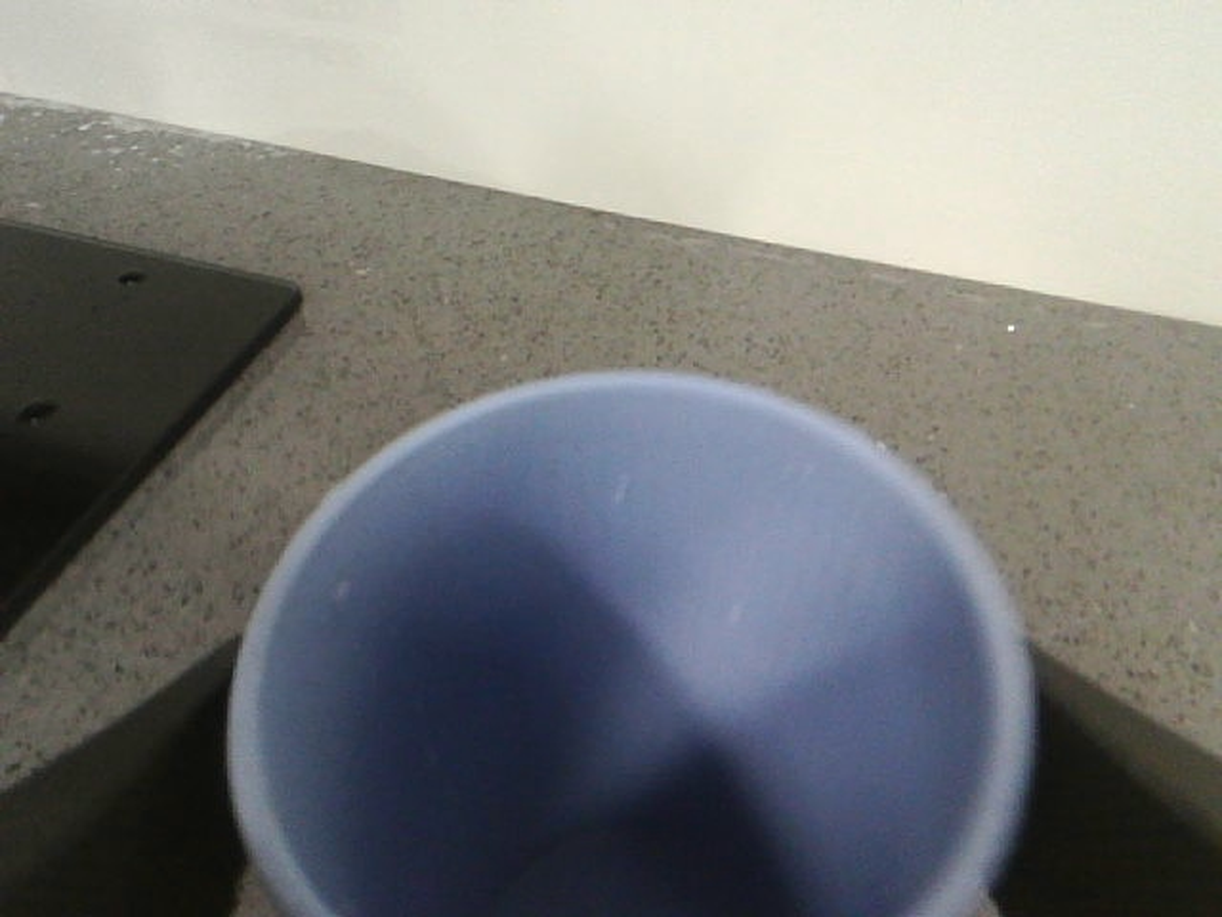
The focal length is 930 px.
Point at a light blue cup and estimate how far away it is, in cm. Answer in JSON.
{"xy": [634, 644], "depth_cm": 13.3}
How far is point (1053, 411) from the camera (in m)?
0.314
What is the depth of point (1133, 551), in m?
0.270
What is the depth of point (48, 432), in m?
0.261
